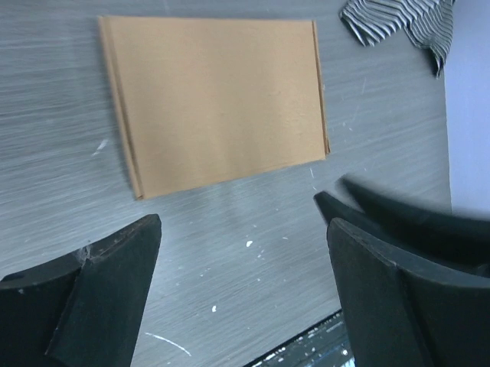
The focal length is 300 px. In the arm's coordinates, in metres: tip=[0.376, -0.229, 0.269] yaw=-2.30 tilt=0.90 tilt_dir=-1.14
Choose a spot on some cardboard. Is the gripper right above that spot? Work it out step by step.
Cardboard: pixel (218, 97)
Spot straight below the gripper: (161, 186)
Gap right in the image ≈ 0.064 m
Gap up in the image ≈ 0.100 m
Image right, in the arm's axes = (cos(yaw), sin(yaw)) = (cos(-2.30), sin(-2.30)) = (-0.666, -0.746)
Image up, in the arm's axes = (-sin(yaw), cos(yaw)) = (0.746, -0.666)
Move = gap right × image right + gap up × image up = 0.064 × (-0.666, -0.746) + 0.100 × (0.746, -0.666) = (0.032, -0.114) m
New position = tip + move = (0.376, -0.229) + (0.032, -0.114) = (0.408, -0.343) m
Distance to move = √(0.032² + (-0.114)²) = 0.118 m
Lined up (within 0.02 m)? 0.118 ≥ 0.02, so no
